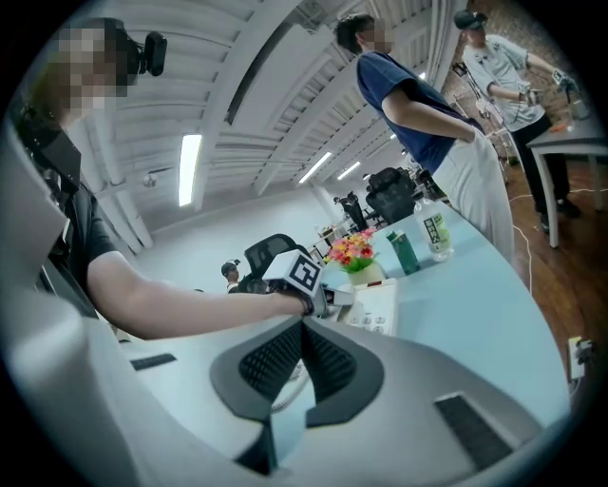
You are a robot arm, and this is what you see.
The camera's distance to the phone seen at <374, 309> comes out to 0.26 metres.
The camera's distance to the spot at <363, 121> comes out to 2.90 metres.
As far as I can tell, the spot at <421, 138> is 0.37 metres from the camera.
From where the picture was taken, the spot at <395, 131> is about 0.46 metres away.
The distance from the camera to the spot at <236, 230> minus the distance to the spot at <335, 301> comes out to 2.70 metres.
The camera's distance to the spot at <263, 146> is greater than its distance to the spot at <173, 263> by 0.54 metres.
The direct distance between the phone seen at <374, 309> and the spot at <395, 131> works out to 0.68 metres.
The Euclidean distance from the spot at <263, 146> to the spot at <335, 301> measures 3.24 metres.
